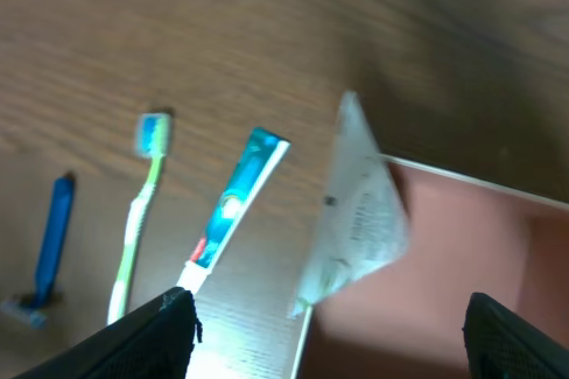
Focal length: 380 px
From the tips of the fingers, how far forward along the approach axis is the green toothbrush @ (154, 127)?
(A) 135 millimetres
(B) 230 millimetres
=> (B)
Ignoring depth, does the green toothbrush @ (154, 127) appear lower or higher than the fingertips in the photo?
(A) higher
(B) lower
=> (A)
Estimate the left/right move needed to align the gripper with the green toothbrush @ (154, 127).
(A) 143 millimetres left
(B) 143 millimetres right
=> (A)
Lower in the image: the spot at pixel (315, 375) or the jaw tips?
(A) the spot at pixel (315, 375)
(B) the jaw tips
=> (A)
